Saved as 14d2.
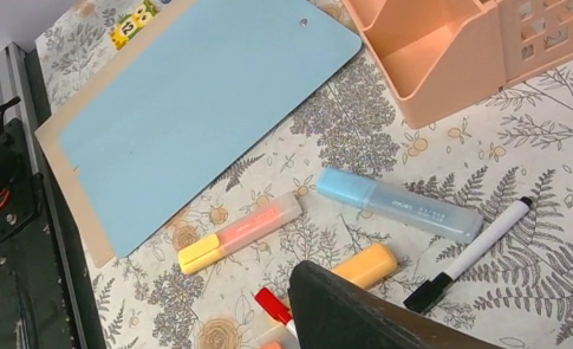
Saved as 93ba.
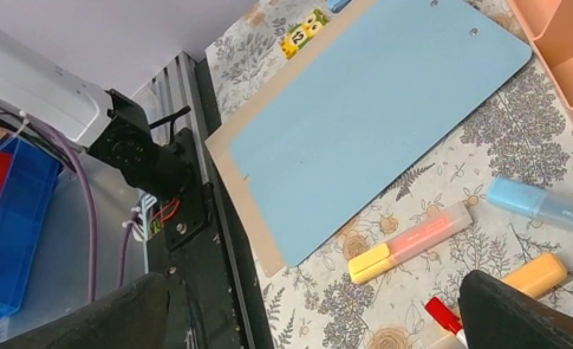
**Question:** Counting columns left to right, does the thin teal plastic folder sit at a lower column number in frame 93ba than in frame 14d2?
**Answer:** no

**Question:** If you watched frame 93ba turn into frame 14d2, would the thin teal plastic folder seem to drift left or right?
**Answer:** left

